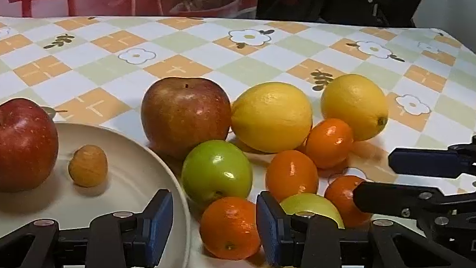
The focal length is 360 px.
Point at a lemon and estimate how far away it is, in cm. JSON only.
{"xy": [271, 117], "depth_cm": 26.4}
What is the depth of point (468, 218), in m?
0.128
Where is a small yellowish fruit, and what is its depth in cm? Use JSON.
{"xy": [87, 167], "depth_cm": 23.1}
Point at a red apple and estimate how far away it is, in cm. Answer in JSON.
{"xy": [12, 143], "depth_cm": 19.9}
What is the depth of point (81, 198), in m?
0.233
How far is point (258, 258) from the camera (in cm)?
20.9
